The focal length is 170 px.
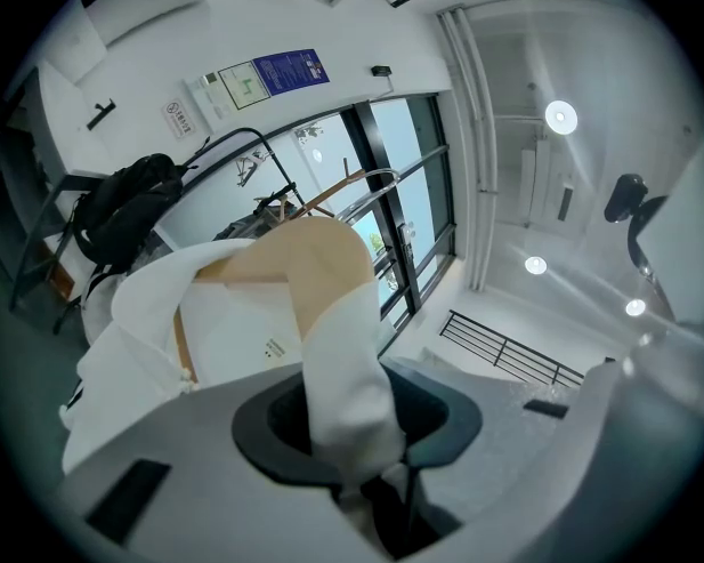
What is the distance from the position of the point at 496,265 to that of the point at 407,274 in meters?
3.265

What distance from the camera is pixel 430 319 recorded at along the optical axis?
3635 mm

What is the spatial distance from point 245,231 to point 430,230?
3.139 meters

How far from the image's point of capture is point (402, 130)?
5.891 ft

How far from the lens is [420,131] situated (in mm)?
2041

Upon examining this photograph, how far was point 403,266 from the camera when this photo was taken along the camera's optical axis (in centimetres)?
254.1

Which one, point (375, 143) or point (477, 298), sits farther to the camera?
point (477, 298)

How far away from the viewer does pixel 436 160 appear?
2.491 metres

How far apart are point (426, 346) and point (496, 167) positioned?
420.4 cm

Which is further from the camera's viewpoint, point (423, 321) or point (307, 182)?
point (423, 321)

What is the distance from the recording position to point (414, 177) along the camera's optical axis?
2.272 metres

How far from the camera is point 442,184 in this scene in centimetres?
283.5

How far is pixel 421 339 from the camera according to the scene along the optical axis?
12.017 ft

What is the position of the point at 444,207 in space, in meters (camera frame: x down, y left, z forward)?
(-1.558, -1.942, 3.181)

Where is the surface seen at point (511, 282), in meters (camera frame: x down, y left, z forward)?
(0.060, -4.423, 3.747)

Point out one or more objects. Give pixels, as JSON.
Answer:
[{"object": "garment", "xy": [259, 329]}]

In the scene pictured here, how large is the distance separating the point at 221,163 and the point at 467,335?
5272 mm

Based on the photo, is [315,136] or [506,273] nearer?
[315,136]
